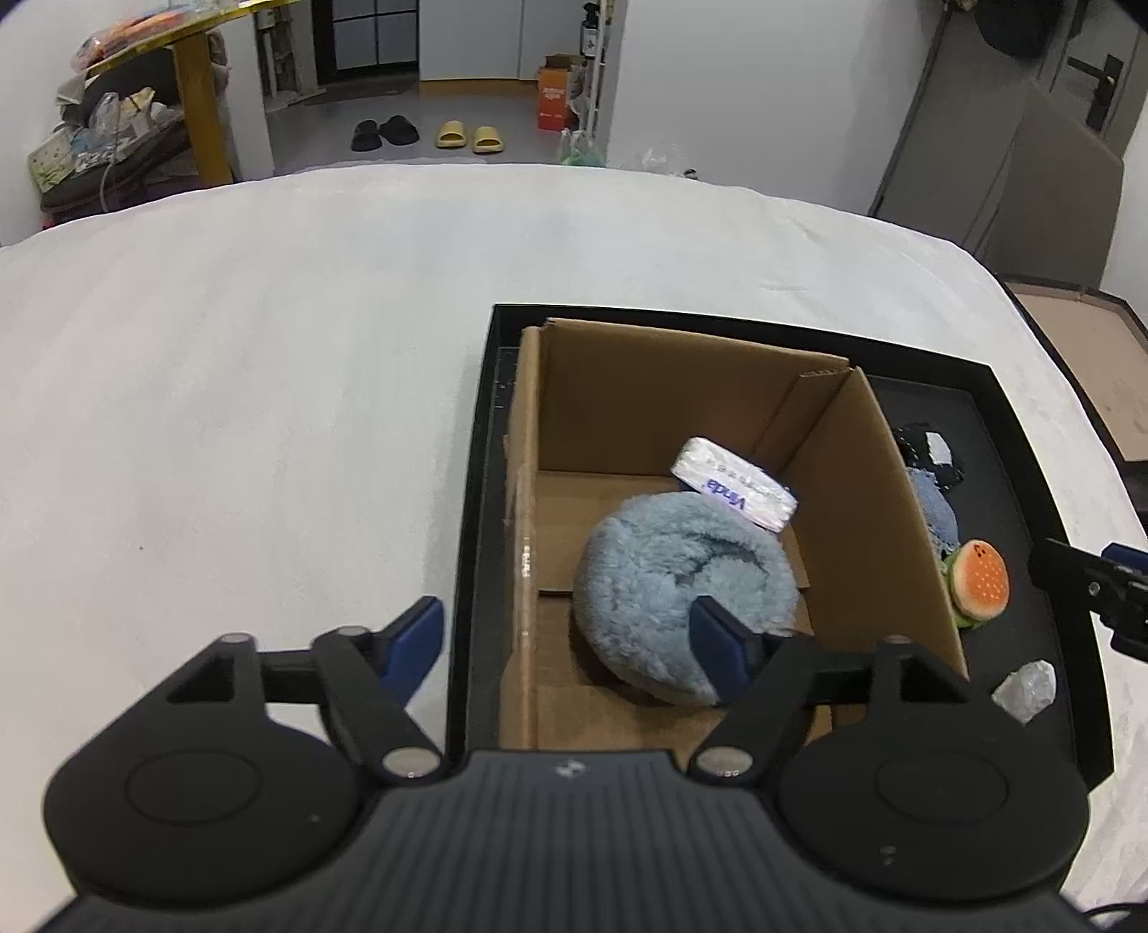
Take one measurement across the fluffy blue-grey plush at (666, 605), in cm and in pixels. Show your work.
Real size ≈ 7.4 cm
Opposite edges: (607, 667), (749, 521)
Size in the image = √((749 − 607)² + (667 − 521)²) = 204 px
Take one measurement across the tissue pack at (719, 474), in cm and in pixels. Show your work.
Real size ≈ 5.2 cm
Opposite edges: (679, 451), (791, 515)
Size in the image = √((791 − 679)² + (515 − 451)²) = 129 px
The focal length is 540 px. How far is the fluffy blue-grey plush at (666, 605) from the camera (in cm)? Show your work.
Depth = focal length × real size / size in the image = 540 × 7.4 / 204 = 19.6 cm
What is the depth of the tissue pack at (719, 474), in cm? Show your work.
Depth = focal length × real size / size in the image = 540 × 5.2 / 129 = 21.8 cm
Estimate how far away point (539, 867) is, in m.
0.04
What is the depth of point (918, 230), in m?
1.19
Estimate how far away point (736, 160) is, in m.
1.32
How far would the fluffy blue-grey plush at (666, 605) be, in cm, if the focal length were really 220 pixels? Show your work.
Depth = focal length × real size / size in the image = 220 × 7.4 / 204 = 8.0 cm
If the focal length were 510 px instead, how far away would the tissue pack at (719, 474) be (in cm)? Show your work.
Depth = focal length × real size / size in the image = 510 × 5.2 / 129 = 20.6 cm
